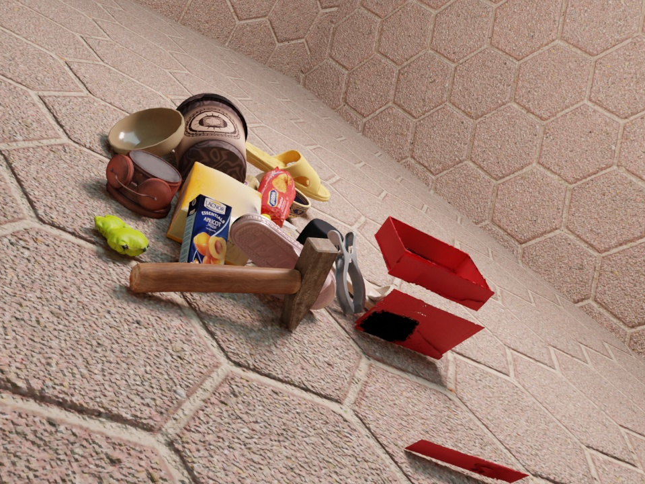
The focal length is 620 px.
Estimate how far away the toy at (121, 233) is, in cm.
90.3
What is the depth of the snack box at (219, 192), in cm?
110.0
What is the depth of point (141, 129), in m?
1.20
